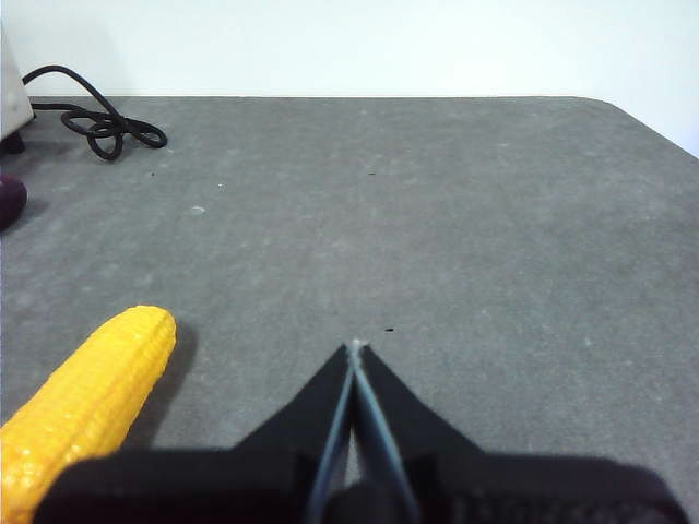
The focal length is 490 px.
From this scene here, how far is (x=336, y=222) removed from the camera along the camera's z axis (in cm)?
43.3

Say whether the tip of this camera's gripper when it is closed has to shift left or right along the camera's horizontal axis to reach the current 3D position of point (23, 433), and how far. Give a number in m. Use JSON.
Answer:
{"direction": "left", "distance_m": 0.133}

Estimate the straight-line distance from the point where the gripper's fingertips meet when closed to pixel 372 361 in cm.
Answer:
2.0

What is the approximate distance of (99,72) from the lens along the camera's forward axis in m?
0.725

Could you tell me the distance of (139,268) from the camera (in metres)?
0.368

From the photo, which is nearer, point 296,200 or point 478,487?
point 478,487

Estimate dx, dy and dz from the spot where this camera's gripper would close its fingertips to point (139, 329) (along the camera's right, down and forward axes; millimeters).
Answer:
(-115, 10, 126)

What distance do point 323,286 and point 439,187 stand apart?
0.199 m

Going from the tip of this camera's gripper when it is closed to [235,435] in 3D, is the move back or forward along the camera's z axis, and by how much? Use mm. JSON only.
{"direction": "forward", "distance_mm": 116}

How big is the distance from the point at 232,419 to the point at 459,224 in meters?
0.260

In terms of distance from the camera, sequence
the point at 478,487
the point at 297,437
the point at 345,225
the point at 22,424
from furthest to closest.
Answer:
the point at 345,225
the point at 22,424
the point at 297,437
the point at 478,487

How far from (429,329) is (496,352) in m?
0.043

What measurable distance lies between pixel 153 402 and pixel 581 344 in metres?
0.254

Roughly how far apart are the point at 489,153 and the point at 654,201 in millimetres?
176

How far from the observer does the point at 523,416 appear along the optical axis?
0.863ft

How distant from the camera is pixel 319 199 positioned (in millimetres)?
469

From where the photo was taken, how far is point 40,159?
52.8 cm

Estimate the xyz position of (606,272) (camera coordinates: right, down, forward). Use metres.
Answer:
(0.188, 0.009, 0.375)

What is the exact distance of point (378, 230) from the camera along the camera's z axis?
0.421 metres

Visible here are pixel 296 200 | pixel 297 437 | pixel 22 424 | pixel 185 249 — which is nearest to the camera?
pixel 297 437

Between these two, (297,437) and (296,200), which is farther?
(296,200)

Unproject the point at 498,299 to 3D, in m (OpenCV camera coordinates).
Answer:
(0.098, 0.028, 0.346)

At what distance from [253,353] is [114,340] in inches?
3.11

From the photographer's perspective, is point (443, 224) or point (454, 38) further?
point (454, 38)

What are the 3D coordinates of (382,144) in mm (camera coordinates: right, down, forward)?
(30, -139, 592)

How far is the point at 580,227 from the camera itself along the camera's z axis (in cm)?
43.1

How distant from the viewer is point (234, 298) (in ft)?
1.118
